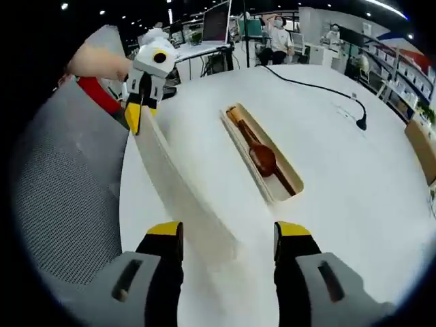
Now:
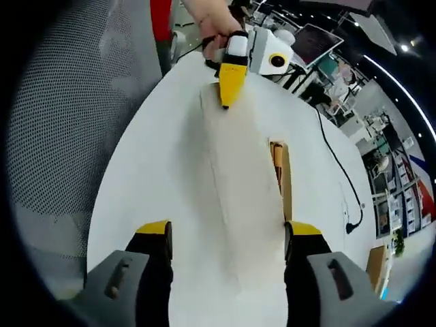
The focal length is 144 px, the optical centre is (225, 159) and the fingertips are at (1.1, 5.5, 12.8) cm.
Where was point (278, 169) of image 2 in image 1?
[241, 122]
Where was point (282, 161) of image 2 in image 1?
[242, 114]
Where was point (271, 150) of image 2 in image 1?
[228, 115]
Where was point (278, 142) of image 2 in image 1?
[231, 106]
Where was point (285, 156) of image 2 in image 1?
[243, 110]
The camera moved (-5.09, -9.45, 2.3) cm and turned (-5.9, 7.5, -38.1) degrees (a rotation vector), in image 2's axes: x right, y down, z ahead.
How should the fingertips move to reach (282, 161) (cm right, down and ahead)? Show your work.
Same point in image 1: (242, 114)
Lens distortion: small
Corrected for the turn = (242, 114) rotated by (5.9, -7.5, 38.1) degrees = (254, 114)
Shift in y = 114 - 161 = -47 px
Pixels from centre = 114 - 159 = -45 px
Depth = (focal length * move down - pixels from centre * move ahead) / shift = (144 * (-9.45) - (-45) * 2.3) / (-47) = (-1360.8 - (-103.5)) / (-47) = -1257.3 / (-47) = 26.8 cm
Right of the camera ≈ 11.2 cm
Down from the camera ≈ 0.3 cm
From the fingertips = (right, down, depth) - fingertips = (11.2, 0.3, 26.8) - (1.1, 5.5, 12.8) = (10.1, -5.2, 14.0) cm
Would the fingertips close on that exact spot? no
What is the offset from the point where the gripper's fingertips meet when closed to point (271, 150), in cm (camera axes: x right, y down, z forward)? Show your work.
Same point in image 1: (228, 115)
Lens distortion: small
Corrected for the turn = (228, 115) rotated by (5.9, -7.5, 38.1) degrees = (242, 105)
Shift in y = 105 - 150 = -45 px
Pixels from centre = 105 - 159 = -54 px
Depth = (focal length * move down - pixels from centre * move ahead) / shift = (144 * (-9.45) - (-54) * 2.3) / (-45) = (-1360.8 - (-124.2)) / (-45) = -1236.6 / (-45) = 27.5 cm
Right of the camera ≈ 9.1 cm
Down from the camera ≈ -1.9 cm
From the fingertips = (right, down, depth) - fingertips = (9.1, -1.9, 27.5) - (1.1, 5.5, 12.8) = (8.0, -7.4, 14.7) cm
Would the fingertips close on that exact spot? no
